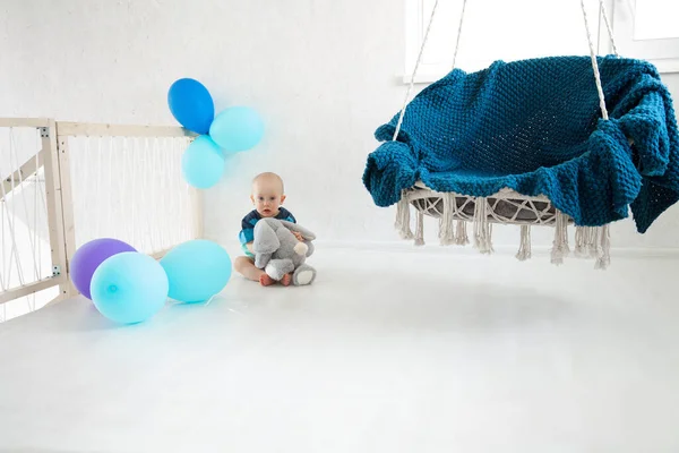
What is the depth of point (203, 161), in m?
2.902
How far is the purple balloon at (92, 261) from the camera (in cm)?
210.2
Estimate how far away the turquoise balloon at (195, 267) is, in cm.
203.9
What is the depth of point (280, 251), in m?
2.344
